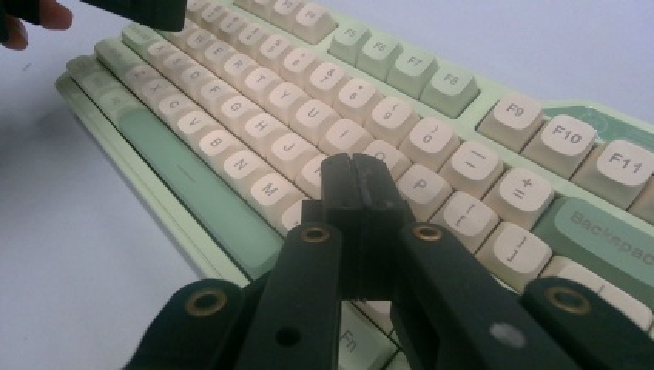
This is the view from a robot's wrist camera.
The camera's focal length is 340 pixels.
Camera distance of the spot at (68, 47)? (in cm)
Maybe 25.8 cm.
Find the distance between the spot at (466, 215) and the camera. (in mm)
Estimated at 113 mm.
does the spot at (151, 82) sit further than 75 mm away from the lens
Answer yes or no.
Yes
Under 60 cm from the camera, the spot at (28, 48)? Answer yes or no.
Yes
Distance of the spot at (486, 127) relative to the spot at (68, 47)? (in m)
Around 0.304 m, point to point.
